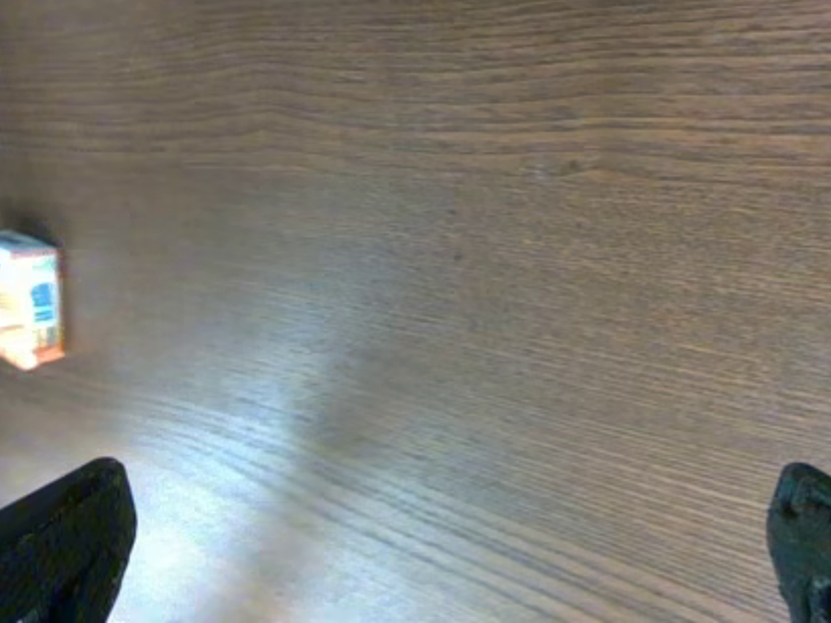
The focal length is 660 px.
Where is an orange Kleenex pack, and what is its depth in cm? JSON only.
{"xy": [15, 260], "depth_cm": 38.8}
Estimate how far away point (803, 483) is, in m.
0.087
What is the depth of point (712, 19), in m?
0.185
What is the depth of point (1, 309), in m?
0.400
